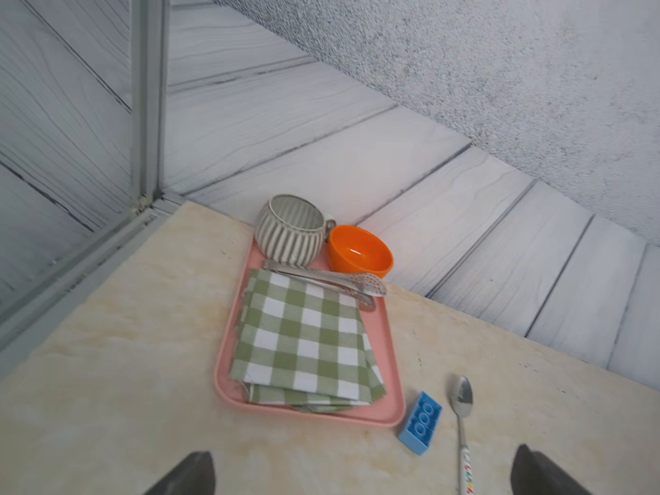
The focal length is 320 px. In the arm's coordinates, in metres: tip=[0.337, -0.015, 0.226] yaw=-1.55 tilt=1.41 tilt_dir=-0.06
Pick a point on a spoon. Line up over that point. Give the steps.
Spoon: pixel (460, 397)
Going straight down, the gripper lands: below the picture
Error right in the picture ≈ 0.246 m
Error up in the picture ≈ 0.214 m
Picture right, in the arm's axes = (cos(yaw), sin(yaw)) = (cos(-1.55), sin(-1.55)) = (0.021, -1.000)
Picture up, in the arm's axes = (-sin(yaw), cos(yaw)) = (1.000, 0.021)
Move = error right × picture right + error up × picture up = 0.246 × (0.021, -1.000) + 0.214 × (1.000, 0.021) = (0.219, -0.242) m
Goal = tip + move = (0.337, -0.015) + (0.219, -0.242) = (0.556, -0.257) m
Length of the move = √(0.219² + (-0.242)²) = 0.326 m
Lined up to begin with (within 0.02 m)? 0.326 ≥ 0.02, so no
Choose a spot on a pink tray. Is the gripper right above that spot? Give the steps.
Pink tray: pixel (384, 413)
Going straight down, the gripper lands: below the picture
Error right in the picture ≈ 0.133 m
Error up in the picture ≈ 0.170 m
Picture right, in the arm's axes = (cos(yaw), sin(yaw)) = (cos(-1.55), sin(-1.55)) = (0.021, -1.000)
Picture up, in the arm's axes = (-sin(yaw), cos(yaw)) = (1.000, 0.021)
Move = error right × picture right + error up × picture up = 0.133 × (0.021, -1.000) + 0.170 × (1.000, 0.021) = (0.173, -0.129) m
Goal = tip + move = (0.337, -0.015) + (0.173, -0.129) = (0.510, -0.144) m
Length of the move = √(0.173² + (-0.129)²) = 0.216 m
Lined up (within 0.02 m)? 0.216 ≥ 0.02, so no
